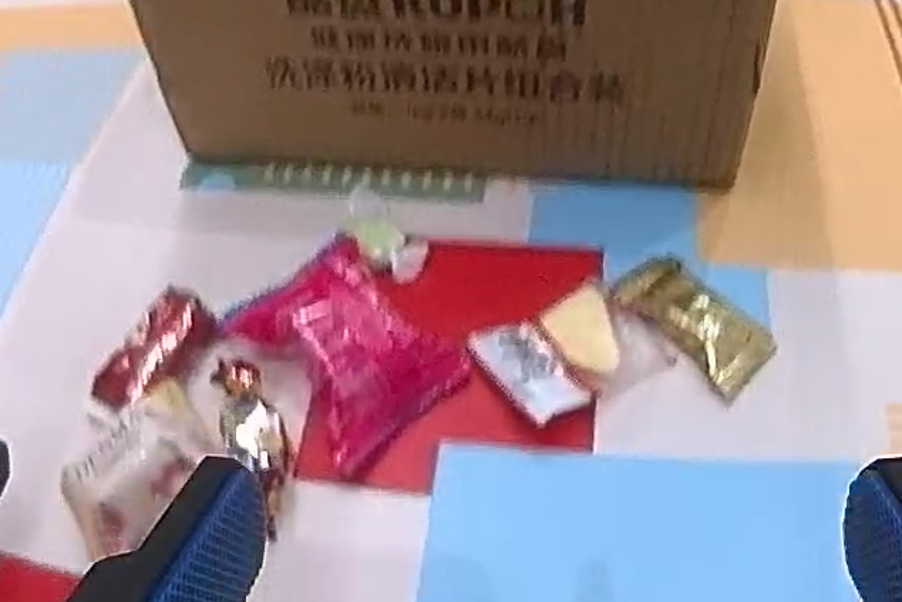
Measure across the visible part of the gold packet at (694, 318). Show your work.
Real span ≈ 5.8 cm
Edge pixels: (636, 267), (755, 373)
Apparent span = √((755 − 636)² + (373 − 267)²) = 159 px
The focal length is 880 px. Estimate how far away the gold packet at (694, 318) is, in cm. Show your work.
Depth = focal length × real span / apparent span = 880 × 5.8 / 159 = 32.1 cm
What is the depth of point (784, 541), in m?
0.255
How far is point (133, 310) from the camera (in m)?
0.311
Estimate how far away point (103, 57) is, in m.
0.413
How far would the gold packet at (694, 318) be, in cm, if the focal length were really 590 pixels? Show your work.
Depth = focal length × real span / apparent span = 590 × 5.8 / 159 = 21.5 cm
